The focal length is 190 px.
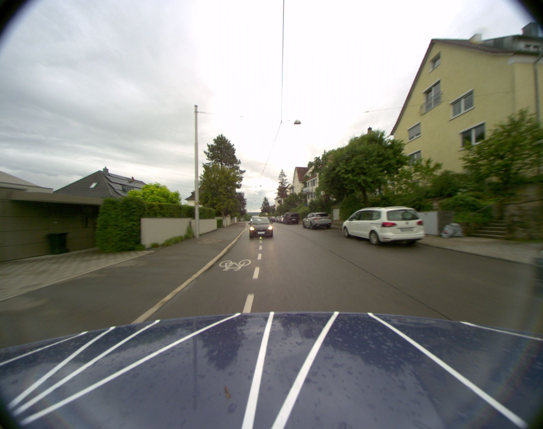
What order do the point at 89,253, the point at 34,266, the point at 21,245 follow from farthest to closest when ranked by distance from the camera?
1. the point at 89,253
2. the point at 21,245
3. the point at 34,266

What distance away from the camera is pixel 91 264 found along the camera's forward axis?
636cm

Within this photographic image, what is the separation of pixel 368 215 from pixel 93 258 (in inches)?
480

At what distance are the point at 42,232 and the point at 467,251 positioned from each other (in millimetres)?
16557

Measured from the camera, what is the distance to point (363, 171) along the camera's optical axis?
17138 mm

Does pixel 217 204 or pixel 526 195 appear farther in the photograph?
pixel 217 204

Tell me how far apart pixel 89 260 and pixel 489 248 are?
14777mm

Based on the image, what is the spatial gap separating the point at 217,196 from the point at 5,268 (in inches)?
913

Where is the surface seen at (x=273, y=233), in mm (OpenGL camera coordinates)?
(112, -1447, -16234)

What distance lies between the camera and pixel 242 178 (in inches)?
1411

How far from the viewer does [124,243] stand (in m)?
7.91

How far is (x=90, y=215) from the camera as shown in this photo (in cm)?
985

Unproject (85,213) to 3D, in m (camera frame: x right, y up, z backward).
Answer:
(-9.42, 0.16, -9.62)

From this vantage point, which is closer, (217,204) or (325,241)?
(325,241)

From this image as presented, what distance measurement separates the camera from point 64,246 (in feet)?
26.7

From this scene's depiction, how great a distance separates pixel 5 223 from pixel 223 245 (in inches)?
311

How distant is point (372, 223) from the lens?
8619 millimetres

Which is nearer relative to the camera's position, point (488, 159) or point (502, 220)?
point (502, 220)

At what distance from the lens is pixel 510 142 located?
10.1 m

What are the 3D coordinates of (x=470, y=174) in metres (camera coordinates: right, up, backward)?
(12.70, 2.68, -12.24)

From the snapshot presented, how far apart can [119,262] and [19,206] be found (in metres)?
4.80

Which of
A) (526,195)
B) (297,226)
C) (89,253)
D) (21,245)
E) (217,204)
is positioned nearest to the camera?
(21,245)

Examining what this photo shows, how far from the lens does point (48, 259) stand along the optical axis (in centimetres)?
772
